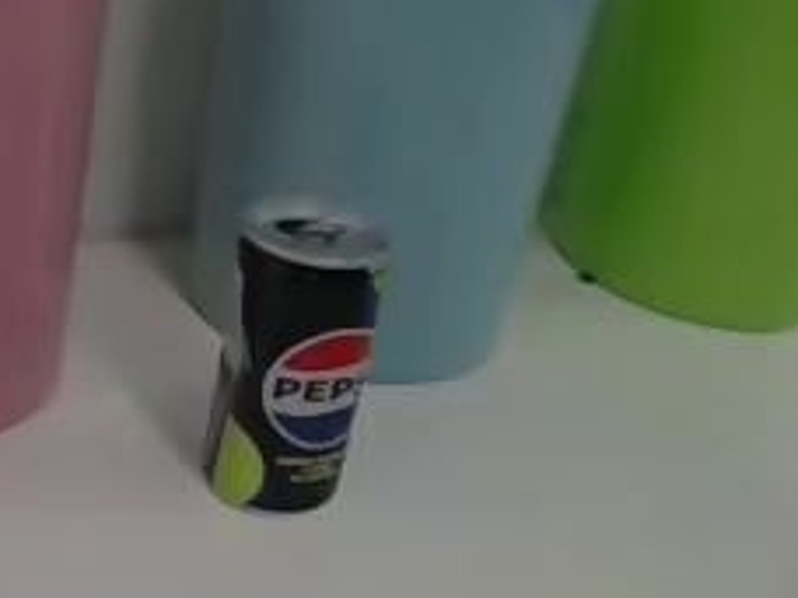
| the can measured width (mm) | 50 |
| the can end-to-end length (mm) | 111 |
